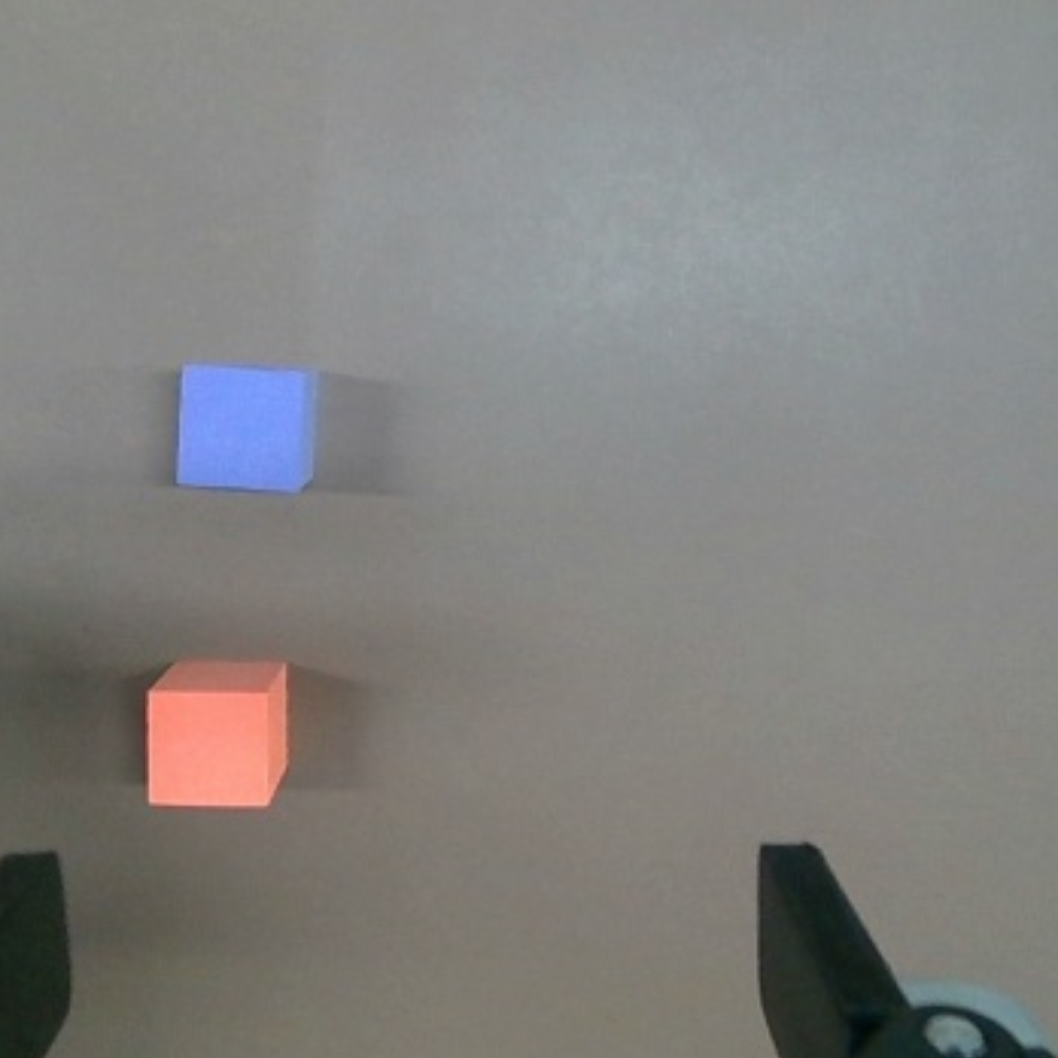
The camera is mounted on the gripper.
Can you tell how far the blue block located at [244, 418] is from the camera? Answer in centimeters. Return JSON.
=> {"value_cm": 57.8}
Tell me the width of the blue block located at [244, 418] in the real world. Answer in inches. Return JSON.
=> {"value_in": 2.6}
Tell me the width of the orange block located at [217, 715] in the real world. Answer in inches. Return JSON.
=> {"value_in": 2.7}
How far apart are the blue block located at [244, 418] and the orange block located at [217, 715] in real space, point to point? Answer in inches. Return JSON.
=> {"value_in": 6.0}
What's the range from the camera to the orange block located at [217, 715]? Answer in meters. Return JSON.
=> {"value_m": 0.598}
